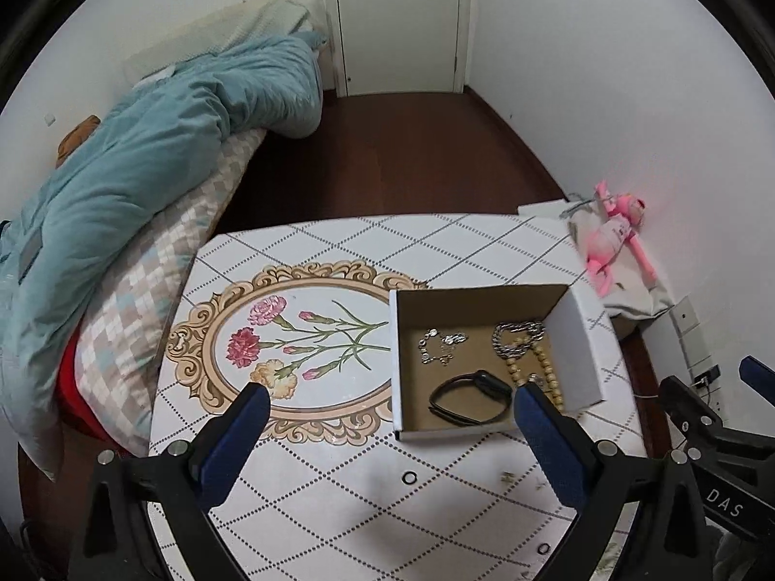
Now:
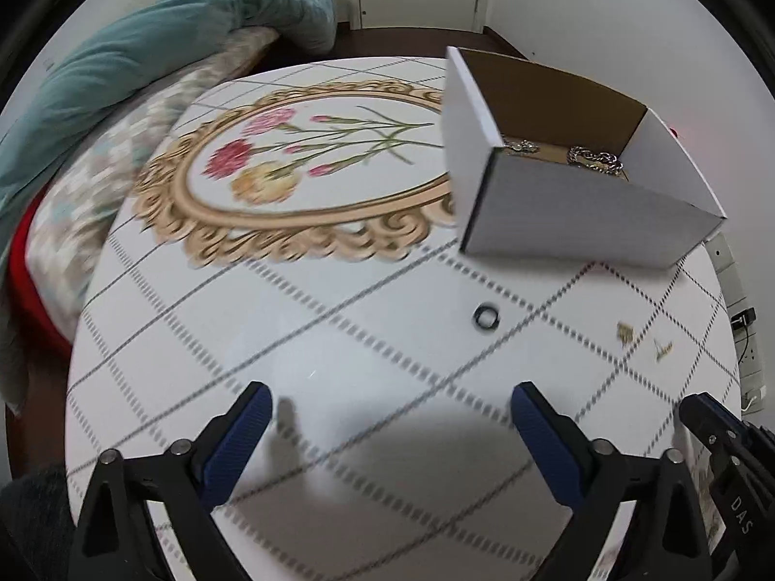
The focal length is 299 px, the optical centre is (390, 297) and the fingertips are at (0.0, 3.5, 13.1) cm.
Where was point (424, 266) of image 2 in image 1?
[376, 448]
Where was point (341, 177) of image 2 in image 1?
[324, 381]
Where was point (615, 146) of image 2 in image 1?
[540, 313]
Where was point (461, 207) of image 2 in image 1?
[396, 412]
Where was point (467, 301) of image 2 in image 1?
[398, 469]
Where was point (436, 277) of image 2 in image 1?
[382, 455]
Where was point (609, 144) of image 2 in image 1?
[534, 314]
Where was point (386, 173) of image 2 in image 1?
[353, 378]
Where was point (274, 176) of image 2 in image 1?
[280, 376]
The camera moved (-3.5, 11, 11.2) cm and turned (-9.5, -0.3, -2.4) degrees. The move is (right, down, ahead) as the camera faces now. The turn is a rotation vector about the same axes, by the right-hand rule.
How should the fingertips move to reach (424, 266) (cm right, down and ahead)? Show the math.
In image 1: (376, 448)
Lens distortion: too large to triangulate
Depth by eye ~ 15.1 cm
Right of the camera = (x - centre x) * depth / focal length = (424 - 390) * 15.1 / 299 = 1.7 cm
Down from the camera = (y - centre y) * depth / focal length = (266 - 297) * 15.1 / 299 = -1.6 cm
From the fingertips = (right, down, depth) - fingertips = (1.7, -1.6, 15.1) - (0.0, 3.5, 13.1) = (1.7, -5.1, 2.0) cm
Would closing now pinch that exact spot? no
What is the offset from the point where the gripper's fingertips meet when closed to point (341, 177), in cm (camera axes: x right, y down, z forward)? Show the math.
In image 1: (324, 381)
Lens distortion: too large to triangulate
Depth by eye ~ 17.8 cm
Right of the camera ~ -3.1 cm
Down from the camera ~ -7.7 cm
From the fingertips = (right, down, depth) - fingertips = (-3.1, -7.7, 17.8) - (0.0, 3.5, 13.1) = (-3.1, -11.2, 4.7) cm
Would closing now pinch that exact spot? no
